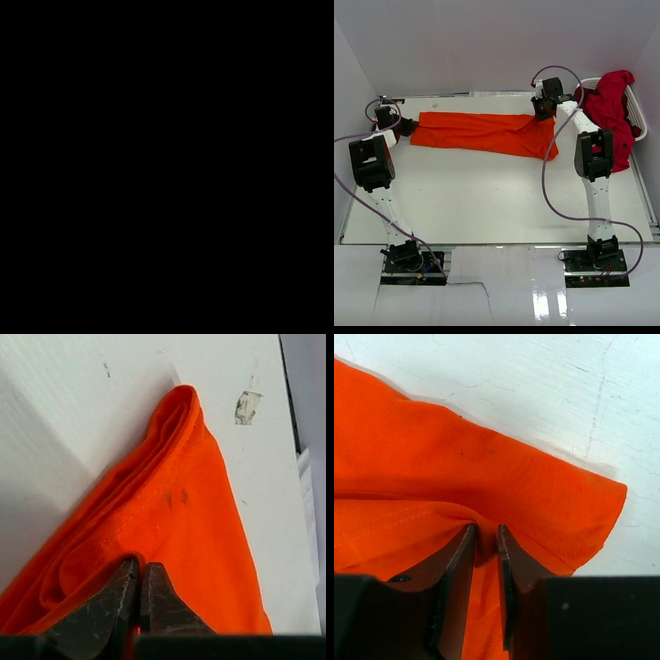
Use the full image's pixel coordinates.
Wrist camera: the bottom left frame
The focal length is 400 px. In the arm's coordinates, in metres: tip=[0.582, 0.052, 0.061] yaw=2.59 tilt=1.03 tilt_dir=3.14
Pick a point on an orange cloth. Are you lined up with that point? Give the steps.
Orange cloth: at (176, 511)
Where the gripper would land, going straight down: (102, 555)
Error right in the picture ≈ 0.057 m
Error up in the picture ≈ 0.000 m
Picture right, in the arm's axes = (cos(yaw), sin(yaw)) = (cos(2.59), sin(2.59)) = (-0.852, 0.524)
Picture up, in the arm's axes = (-sin(yaw), cos(yaw)) = (-0.524, -0.852)
Move = error right × picture right + error up × picture up = 0.057 × (-0.852, 0.524) + 0.000 × (-0.524, -0.852) = (-0.049, 0.030) m
Target = tip + move = (0.582, 0.052) + (-0.049, 0.030) = (0.533, 0.082) m
Distance to move = √((-0.049)² + 0.030²) = 0.057 m
Lined up (within 0.02 m)? 0.057 ≥ 0.02, so no
